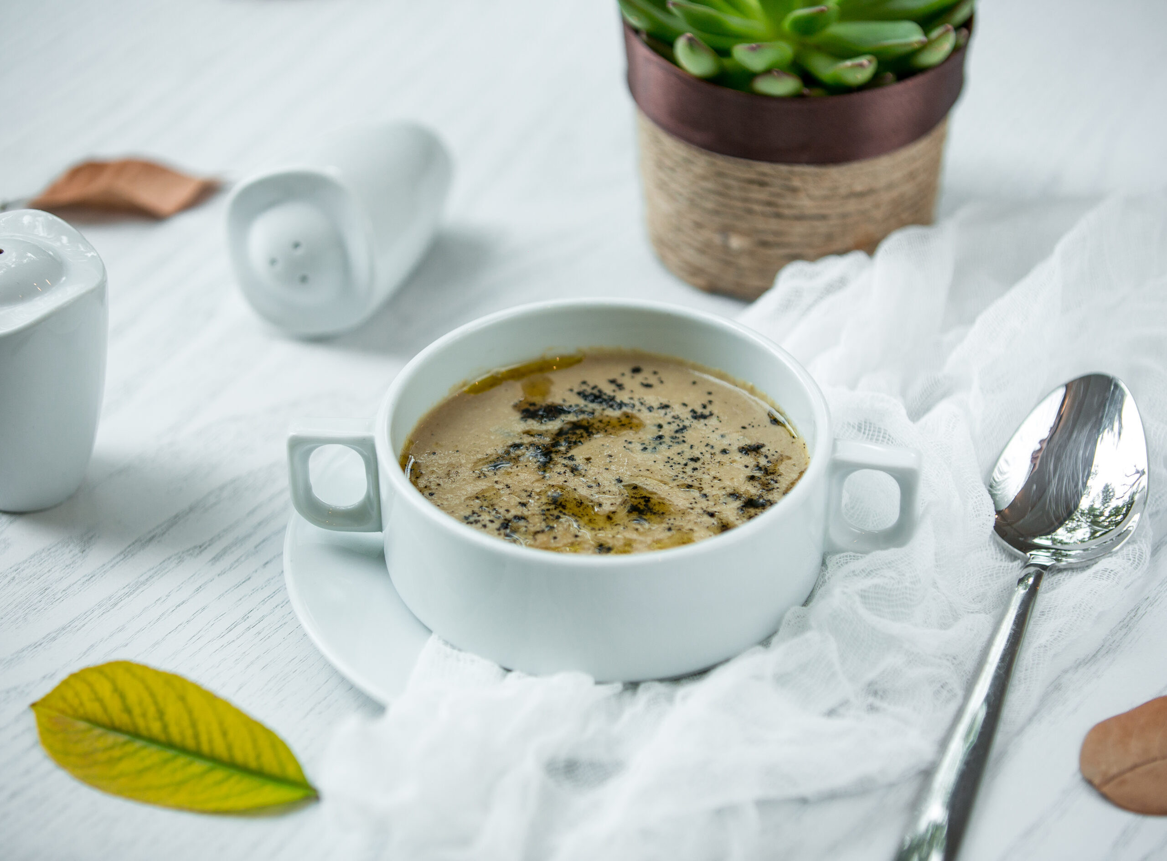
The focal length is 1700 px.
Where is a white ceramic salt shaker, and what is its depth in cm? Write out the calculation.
Location: (338, 225)
Opposite edges: (248, 300), (439, 141)
Size in the image = sqrt((439 - 248)^2 + (300 - 141)^2) = 249 px
Physical size: about 7.7 cm
Depth = focal length * physical size / size in the image = 1700 * 7.7 / 249 = 52.6 cm
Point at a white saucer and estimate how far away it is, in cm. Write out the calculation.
Location: (349, 592)
Opposite edges: (314, 456), (386, 703)
Size in the image = sqrt((386 - 314)^2 + (703 - 456)^2) = 257 px
Physical size: about 6.2 cm
Depth = focal length * physical size / size in the image = 1700 * 6.2 / 257 = 41.0 cm
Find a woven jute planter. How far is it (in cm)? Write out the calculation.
Location: (781, 169)
Opposite edges: (645, 183), (942, 153)
Size in the image = sqrt((942 - 645)^2 + (183 - 153)^2) = 299 px
Physical size: about 9.0 cm
Depth = focal length * physical size / size in the image = 1700 * 9.0 / 299 = 51.2 cm
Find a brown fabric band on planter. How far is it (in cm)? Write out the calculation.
Location: (790, 114)
Opposite edges: (636, 103), (947, 114)
Size in the image = sqrt((947 - 636)^2 + (114 - 103)^2) = 311 px
Physical size: about 9.1 cm
Depth = focal length * physical size / size in the image = 1700 * 9.1 / 311 = 49.7 cm
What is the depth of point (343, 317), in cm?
53.4
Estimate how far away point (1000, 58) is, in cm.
69.8
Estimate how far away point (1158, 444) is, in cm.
46.1
